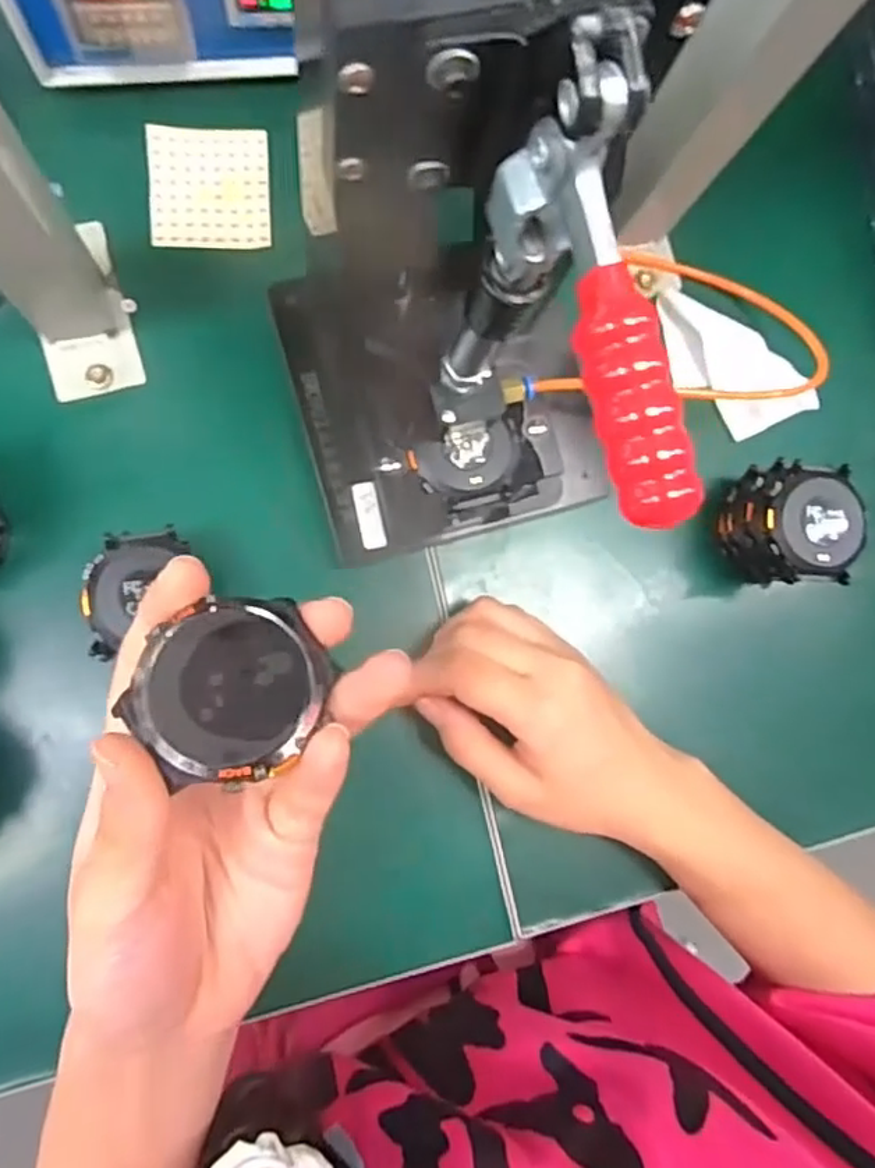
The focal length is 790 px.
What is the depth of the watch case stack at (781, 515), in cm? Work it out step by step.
Opposite edges: (714, 525), (866, 525)
Physical size ≈ 7.4 cm
Apparent size = 866 - 714 = 152 px
Distance from the camera = focal length * physical size / apparent size = 790 * 7.4 / 152 = 38.5 cm
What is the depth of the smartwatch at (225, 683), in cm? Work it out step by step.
Opposite edges: (118, 699), (329, 699)
Physical size ≈ 5.5 cm
Apparent size = 329 - 118 = 211 px
Distance from the camera = focal length * physical size / apparent size = 790 * 5.5 / 211 = 20.6 cm
